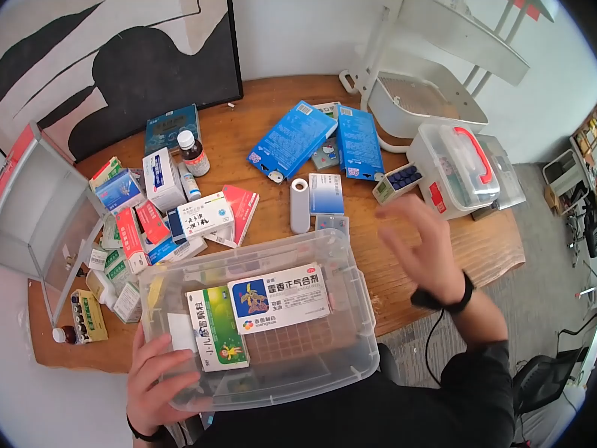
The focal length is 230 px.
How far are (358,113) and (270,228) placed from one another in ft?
1.137

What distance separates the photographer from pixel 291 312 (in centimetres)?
33.9

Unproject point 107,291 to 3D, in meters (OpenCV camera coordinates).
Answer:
(-0.378, 0.138, 0.328)

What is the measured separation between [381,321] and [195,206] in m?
0.412

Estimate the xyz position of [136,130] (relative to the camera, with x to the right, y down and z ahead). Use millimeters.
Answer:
(-440, -256, 475)

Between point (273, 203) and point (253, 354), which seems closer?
point (253, 354)

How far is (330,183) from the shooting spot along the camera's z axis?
1.499ft

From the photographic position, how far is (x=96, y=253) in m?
0.325

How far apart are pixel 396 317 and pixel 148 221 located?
0.510 metres

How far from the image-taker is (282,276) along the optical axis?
35.8cm

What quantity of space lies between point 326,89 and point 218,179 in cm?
40.9

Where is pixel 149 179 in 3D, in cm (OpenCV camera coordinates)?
(-28.4, -8.6, 36.9)

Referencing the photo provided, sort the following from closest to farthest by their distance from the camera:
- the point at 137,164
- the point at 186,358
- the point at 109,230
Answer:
the point at 186,358 → the point at 109,230 → the point at 137,164

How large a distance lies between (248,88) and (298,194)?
1.241ft

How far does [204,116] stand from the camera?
525 millimetres

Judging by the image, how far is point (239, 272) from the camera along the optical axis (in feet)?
1.159

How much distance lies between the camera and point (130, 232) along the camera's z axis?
0.353 metres

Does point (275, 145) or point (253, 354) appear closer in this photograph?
point (253, 354)

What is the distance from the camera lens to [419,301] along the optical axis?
32.4 cm

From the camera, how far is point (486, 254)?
46.7cm

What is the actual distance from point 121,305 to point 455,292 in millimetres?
549

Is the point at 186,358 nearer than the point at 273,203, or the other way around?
the point at 186,358

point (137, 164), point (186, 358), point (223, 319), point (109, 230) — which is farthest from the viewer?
point (137, 164)
